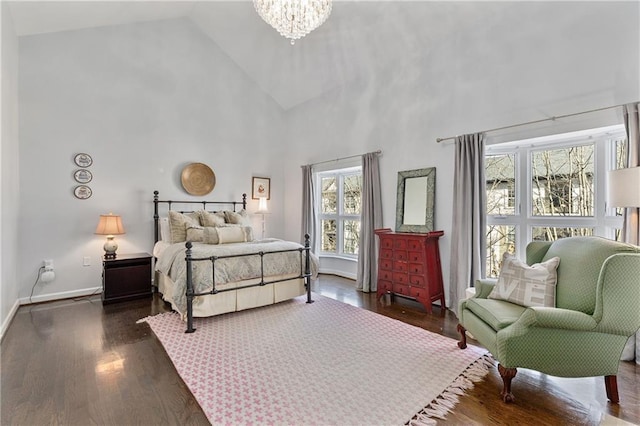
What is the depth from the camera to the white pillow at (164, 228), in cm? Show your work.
Edge pixels: (163, 216), (165, 242)
Physical span across the line of sight ≈ 39.3 cm
Span in the image = √((165 - 163)² + (242 - 216)²) = 26 px
Focal length ≈ 300 px
Distance = focal length × physical span / span in the image = 300 × 39.3 / 26 = 453.5 cm
